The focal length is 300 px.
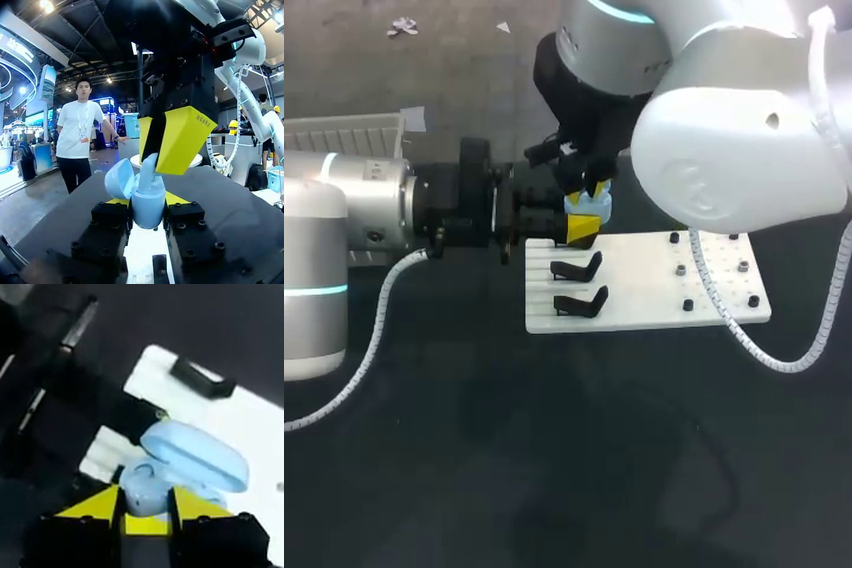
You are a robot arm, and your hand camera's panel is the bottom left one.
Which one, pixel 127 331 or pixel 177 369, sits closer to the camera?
pixel 177 369

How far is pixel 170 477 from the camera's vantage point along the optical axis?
0.416ft

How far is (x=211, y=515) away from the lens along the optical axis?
96 mm

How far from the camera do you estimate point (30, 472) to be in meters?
0.145

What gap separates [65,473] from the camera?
14.7cm

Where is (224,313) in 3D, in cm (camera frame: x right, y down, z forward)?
(9.6, -13.1, 32.2)

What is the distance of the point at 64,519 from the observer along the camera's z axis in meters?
0.095

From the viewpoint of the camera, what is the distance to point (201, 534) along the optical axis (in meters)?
0.088

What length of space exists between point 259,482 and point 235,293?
22.5 centimetres

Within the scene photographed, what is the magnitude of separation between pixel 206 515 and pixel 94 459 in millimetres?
214

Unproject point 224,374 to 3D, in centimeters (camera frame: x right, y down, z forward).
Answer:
(8.8, -5.4, 31.1)

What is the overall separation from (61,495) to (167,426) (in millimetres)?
67

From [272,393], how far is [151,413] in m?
0.217

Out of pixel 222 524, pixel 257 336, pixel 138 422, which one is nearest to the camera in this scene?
pixel 222 524

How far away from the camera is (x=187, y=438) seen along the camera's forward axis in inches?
4.62

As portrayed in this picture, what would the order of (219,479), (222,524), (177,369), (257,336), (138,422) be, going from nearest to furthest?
(222,524), (219,479), (138,422), (177,369), (257,336)

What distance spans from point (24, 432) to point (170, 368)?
0.199m

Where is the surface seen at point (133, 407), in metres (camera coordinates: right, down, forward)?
(-0.004, -0.009, 0.143)

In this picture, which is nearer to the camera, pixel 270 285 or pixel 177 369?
pixel 177 369

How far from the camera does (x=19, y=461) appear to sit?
14.3 centimetres

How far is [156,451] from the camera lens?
4.92 inches

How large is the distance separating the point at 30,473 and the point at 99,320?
0.231 meters

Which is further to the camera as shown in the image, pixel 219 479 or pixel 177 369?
pixel 177 369
